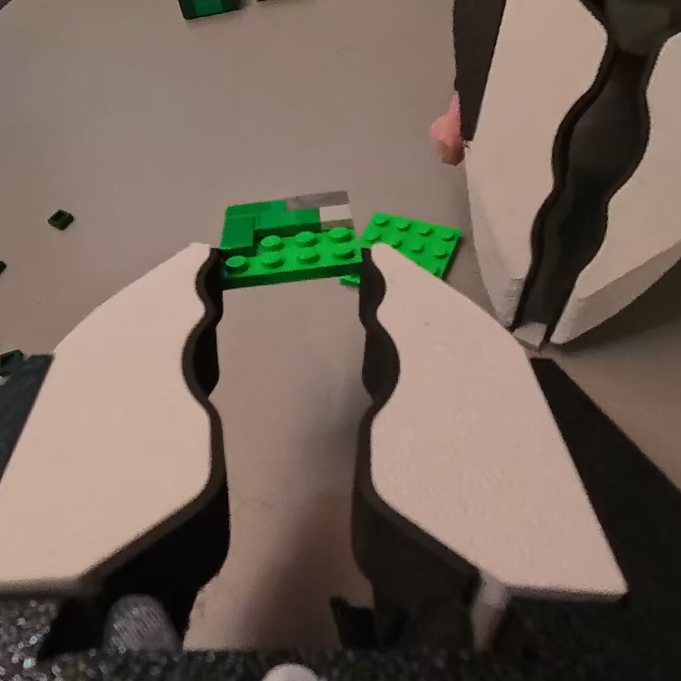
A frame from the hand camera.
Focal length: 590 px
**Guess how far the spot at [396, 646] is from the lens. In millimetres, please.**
About 146 millimetres from the camera.

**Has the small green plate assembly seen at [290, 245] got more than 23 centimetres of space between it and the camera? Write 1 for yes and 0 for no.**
0

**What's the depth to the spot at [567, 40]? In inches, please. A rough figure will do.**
6 inches.

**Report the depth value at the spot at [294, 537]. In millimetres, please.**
Roughly 161 millimetres from the viewpoint.

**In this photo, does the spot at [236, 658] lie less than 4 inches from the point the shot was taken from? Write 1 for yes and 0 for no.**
1

